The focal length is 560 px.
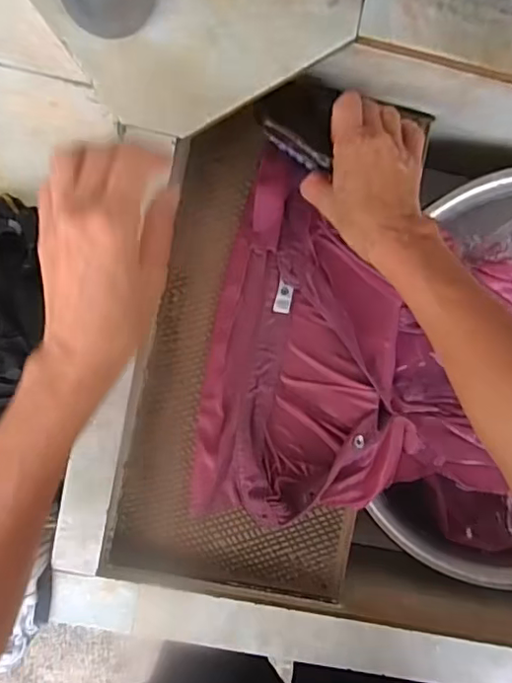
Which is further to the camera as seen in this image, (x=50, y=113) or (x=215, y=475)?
(x=50, y=113)

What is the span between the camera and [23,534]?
0.302 m

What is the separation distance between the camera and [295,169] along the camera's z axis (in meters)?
0.499

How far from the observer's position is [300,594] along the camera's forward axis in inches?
18.29

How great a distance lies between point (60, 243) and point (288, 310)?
0.757 feet

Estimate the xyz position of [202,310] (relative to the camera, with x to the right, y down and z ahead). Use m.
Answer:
(-0.046, -0.023, 0.486)

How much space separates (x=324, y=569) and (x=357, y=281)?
0.256 m

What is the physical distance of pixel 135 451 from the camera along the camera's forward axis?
0.474 m

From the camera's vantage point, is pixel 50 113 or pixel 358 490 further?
pixel 50 113

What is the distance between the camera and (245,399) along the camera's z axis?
0.483 metres

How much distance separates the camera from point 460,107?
0.516 m

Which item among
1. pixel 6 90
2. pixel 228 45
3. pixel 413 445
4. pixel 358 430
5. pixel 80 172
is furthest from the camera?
pixel 6 90

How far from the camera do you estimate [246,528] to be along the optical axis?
18.39 inches

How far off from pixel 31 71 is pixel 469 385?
0.541 m

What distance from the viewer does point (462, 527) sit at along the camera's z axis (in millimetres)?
559

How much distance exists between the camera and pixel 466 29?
17.79 inches

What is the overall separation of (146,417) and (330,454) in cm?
16.4

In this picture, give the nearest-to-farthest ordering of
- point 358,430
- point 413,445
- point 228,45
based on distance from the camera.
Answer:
point 228,45
point 358,430
point 413,445

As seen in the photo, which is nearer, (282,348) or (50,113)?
(282,348)

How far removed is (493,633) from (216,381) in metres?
0.331

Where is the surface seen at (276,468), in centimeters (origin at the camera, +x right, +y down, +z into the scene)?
(1.8, 11.3, 47.6)

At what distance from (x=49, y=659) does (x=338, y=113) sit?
4.023ft

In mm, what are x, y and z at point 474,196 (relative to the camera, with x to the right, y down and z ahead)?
(202, -129, 541)
